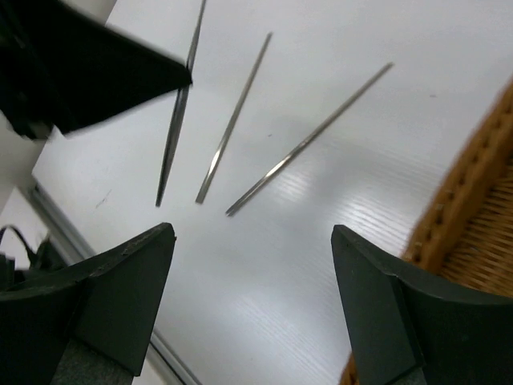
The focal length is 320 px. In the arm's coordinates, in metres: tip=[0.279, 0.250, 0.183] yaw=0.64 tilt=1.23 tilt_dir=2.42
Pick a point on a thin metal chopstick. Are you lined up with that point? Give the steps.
Thin metal chopstick: at (349, 102)
Going straight down, the gripper lands at: (350, 259)
Offset right in the image ≈ 0.014 m
Offset up in the image ≈ 0.156 m
Image right, in the arm's axes = (cos(yaw), sin(yaw)) = (cos(0.64), sin(0.64)) = (0.802, 0.597)
Image up, in the arm's axes = (-sin(yaw), cos(yaw)) = (-0.597, 0.802)
Move = offset right × image right + offset up × image up = 0.014 × (0.802, 0.597) + 0.156 × (-0.597, 0.802) = (-0.082, 0.133) m
Target = tip + move = (0.279, 0.250) + (-0.082, 0.133) = (0.197, 0.383) m
Length of the move = √((-0.082)² + 0.133²) = 0.156 m
Lined up (within 0.02 m)? 0.156 ≥ 0.02, so no
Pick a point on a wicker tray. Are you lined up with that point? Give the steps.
Wicker tray: at (462, 238)
Going straight down, the gripper lands at: (350, 259)
Offset right in the image ≈ 0.090 m
Offset up in the image ≈ 0.010 m
Image right, in the arm's axes = (cos(yaw), sin(yaw)) = (cos(0.64), sin(0.64)) = (0.802, 0.597)
Image up, in the arm's axes = (-sin(yaw), cos(yaw)) = (-0.597, 0.802)
Move = offset right × image right + offset up × image up = 0.090 × (0.802, 0.597) + 0.010 × (-0.597, 0.802) = (0.066, 0.062) m
Target = tip + move = (0.279, 0.250) + (0.066, 0.062) = (0.345, 0.312) m
Length of the move = √(0.066² + 0.062²) = 0.091 m
Lined up (within 0.02 m)? 0.091 ≥ 0.02, so no
